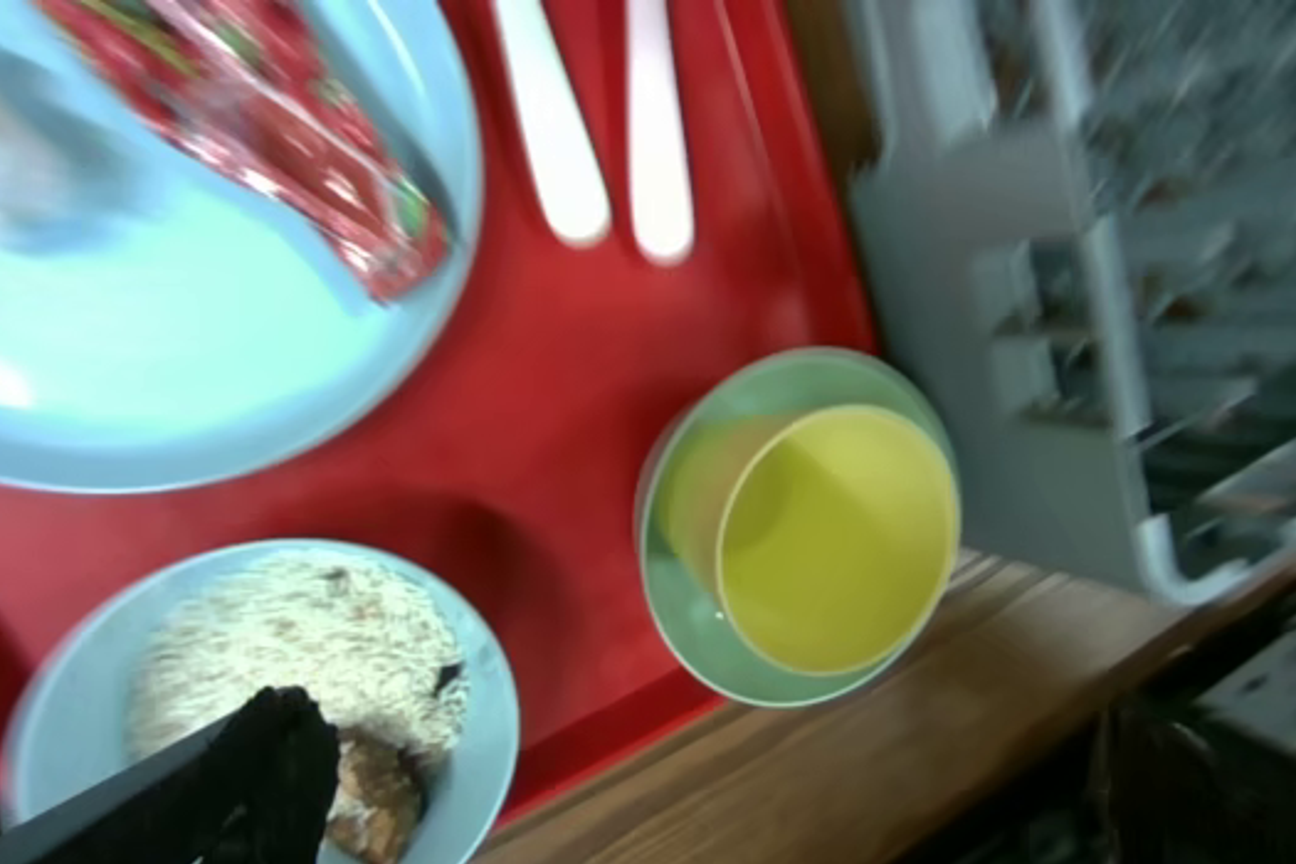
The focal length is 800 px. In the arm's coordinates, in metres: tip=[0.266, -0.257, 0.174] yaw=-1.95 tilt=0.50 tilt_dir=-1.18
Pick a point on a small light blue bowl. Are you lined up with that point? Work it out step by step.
Small light blue bowl: pixel (67, 754)
Going straight down, the gripper lands at: (509, 486)
Gap right in the image ≈ -0.119 m
Gap up in the image ≈ -0.061 m
Image right, in the arm's axes = (cos(yaw), sin(yaw)) = (cos(-1.95), sin(-1.95)) = (-0.370, -0.929)
Image up, in the arm's axes = (-sin(yaw), cos(yaw)) = (0.929, -0.370)
Move = gap right × image right + gap up × image up = -0.119 × (-0.370, -0.929) + (-0.061) × (0.929, -0.370) = (-0.013, 0.133) m
New position = tip + move = (0.266, -0.257) + (-0.013, 0.133) = (0.253, -0.124) m
Distance to move = √((-0.013)² + 0.133²) = 0.134 m
Lined up (within 0.02 m)? 0.134 ≥ 0.02, so no
